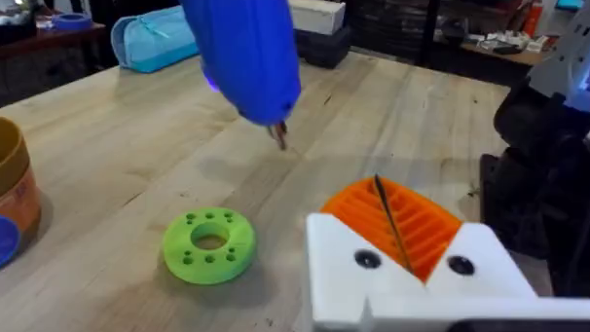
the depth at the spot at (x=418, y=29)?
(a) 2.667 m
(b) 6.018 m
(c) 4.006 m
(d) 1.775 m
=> d
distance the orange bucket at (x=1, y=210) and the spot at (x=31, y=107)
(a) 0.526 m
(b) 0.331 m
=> b
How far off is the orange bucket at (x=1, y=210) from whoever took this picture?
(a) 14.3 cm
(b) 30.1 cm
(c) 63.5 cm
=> b
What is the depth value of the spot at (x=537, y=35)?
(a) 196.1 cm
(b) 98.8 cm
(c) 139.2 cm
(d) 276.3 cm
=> a
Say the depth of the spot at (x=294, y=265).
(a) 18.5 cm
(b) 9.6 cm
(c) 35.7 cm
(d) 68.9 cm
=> c
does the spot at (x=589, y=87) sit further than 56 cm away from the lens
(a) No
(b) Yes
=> a
